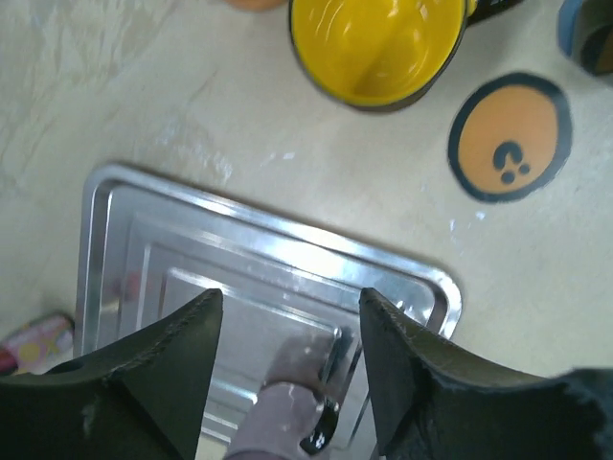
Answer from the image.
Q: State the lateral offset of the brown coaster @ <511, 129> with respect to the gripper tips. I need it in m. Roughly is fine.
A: 0.15 m to the right or so.
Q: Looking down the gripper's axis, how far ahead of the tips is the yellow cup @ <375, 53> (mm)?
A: The yellow cup @ <375, 53>: 188 mm.
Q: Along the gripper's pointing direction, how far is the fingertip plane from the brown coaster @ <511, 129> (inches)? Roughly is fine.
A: Around 6 in forward.
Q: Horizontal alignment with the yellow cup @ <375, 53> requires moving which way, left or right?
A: Confirmed: right.
